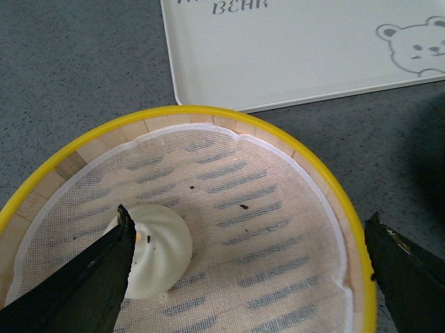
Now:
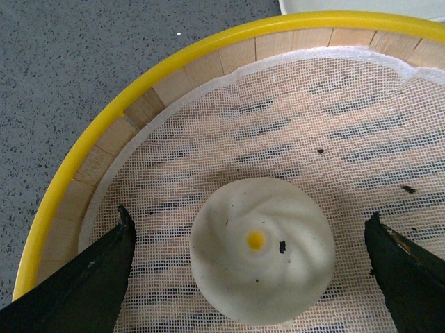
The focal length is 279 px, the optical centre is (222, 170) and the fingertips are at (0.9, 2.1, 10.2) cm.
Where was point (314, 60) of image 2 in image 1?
[185, 131]
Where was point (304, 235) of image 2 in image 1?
[164, 233]
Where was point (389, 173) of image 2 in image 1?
[233, 198]
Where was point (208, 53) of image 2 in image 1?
[114, 129]
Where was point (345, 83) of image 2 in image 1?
[207, 144]
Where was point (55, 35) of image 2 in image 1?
[3, 112]
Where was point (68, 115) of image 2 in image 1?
[10, 174]
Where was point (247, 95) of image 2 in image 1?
[145, 154]
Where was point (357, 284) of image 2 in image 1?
[212, 269]
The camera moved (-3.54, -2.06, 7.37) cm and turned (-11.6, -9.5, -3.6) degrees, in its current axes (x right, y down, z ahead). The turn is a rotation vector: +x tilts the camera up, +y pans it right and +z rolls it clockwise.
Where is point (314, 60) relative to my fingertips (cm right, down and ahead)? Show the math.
In image 1: (185, 131)
Lens distortion: small
Without the rotation = (185, 131) rotated by (11.6, 9.5, 3.6) degrees = (235, 70)
Shift in x = 235 - 314 = -79 px
Pixels from centre = 235 - 222 = 13 px
Depth = (focal length * move right - pixels from centre * move ahead) / shift = (279 * (-3.54) - 13 * 7.37) / (-79) = (-987.66 - 95.81) / (-79) = -1083.47 / (-79) = 13.7 cm
Right of the camera = (x - centre x) * depth / focal length = (314 - 222) * 13.7 / 279 = 4.5 cm
Down from the camera = (y - centre y) * depth / focal length = (60 - 170) * 13.7 / 279 = -5.4 cm
Offset = (right, down, depth) - fingertips = (4.5, -5.4, 13.7) - (0.9, 2.1, 10.2) = (3.6, -7.5, 3.5) cm
Is that point where the fingertips would close? no
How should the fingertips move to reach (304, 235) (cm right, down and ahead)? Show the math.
In image 1: (164, 233)
Lens distortion: small
Without the rotation = (164, 233) rotated by (11.6, 9.5, 3.6) degrees = (210, 173)
Shift in x = 210 - 304 = -94 px
Pixels from centre = 210 - 222 = -12 px
Depth = (focal length * move right - pixels from centre * move ahead) / shift = (279 * (-3.54) - (-12) * 7.37) / (-94) = (-987.66 - (-88.44)) / (-94) = -899.22 / (-94) = 9.6 cm
Right of the camera = (x - centre x) * depth / focal length = (304 - 222) * 9.6 / 279 = 2.8 cm
Down from the camera = (y - centre y) * depth / focal length = (235 - 170) * 9.6 / 279 = 2.2 cm
Offset = (right, down, depth) - fingertips = (2.8, 2.2, 9.6) - (0.9, 2.1, 10.2) = (1.9, 0.1, -0.6) cm
Is that point where the fingertips would close? yes
